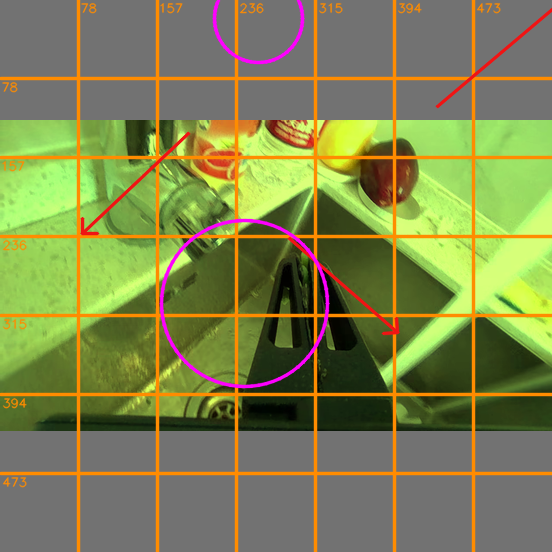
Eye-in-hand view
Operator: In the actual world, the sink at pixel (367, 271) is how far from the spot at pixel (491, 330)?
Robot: 196 millimeters.
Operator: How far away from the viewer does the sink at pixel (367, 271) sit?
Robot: 471 millimeters.
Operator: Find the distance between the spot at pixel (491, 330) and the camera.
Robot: 399 millimeters.
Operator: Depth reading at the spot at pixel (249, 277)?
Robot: 467 millimeters.
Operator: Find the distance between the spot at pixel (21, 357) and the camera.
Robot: 168 millimeters.
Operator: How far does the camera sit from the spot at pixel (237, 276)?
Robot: 416 millimeters.
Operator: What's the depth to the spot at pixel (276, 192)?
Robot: 365 millimeters.
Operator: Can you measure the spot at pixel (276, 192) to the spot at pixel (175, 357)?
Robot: 278 millimeters.
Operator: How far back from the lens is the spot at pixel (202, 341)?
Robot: 450 millimeters.
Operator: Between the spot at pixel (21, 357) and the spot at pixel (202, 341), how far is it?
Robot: 290 millimeters.
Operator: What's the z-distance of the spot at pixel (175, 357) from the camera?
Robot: 409 millimeters.
